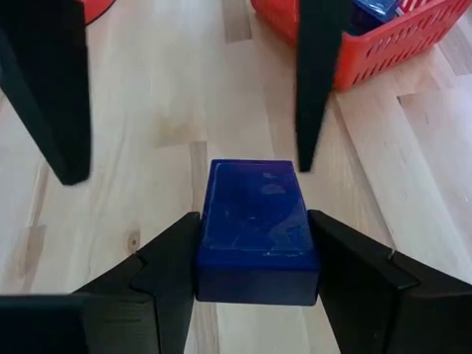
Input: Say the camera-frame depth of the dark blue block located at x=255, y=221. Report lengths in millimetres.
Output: About 98 mm.
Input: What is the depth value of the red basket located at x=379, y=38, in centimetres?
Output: About 18 cm.
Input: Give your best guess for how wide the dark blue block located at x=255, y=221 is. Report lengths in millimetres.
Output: About 32 mm.
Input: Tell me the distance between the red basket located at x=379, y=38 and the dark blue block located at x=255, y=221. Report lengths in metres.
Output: About 0.15 m.
